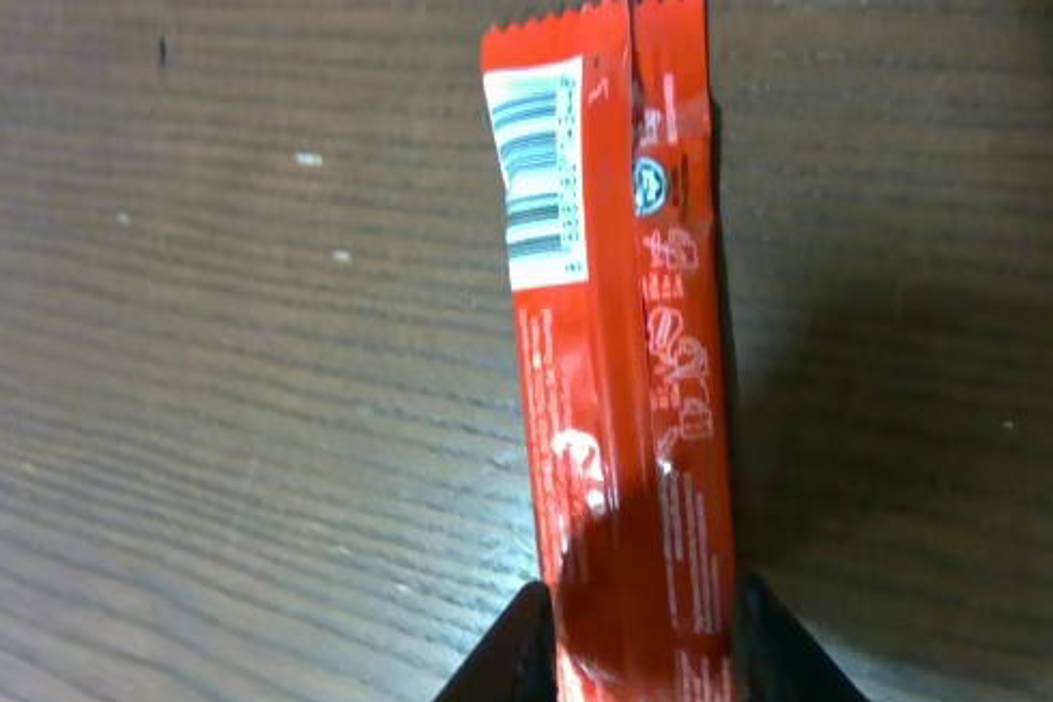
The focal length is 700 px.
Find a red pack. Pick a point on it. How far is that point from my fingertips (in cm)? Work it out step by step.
Where the fingertips would meet: at (624, 639), depth ≈ 9.5 cm
Red pack: at (596, 71), depth ≈ 9.7 cm
Forward = object depth - fingertip depth = 9.7 - 9.5 = 0.2 cm
Right of the fingertips ≈ -0.4 cm
Down from the fingertips ≈ -7.8 cm
Total distance = sqrt(forward^2 + right^2 + down^2) = sqrt(0.2^2 + (-0.4)^2 + (-7.8)^2) = 7.8 cm
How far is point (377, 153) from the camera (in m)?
0.116
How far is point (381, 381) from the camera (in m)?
0.119
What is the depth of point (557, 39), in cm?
10.0
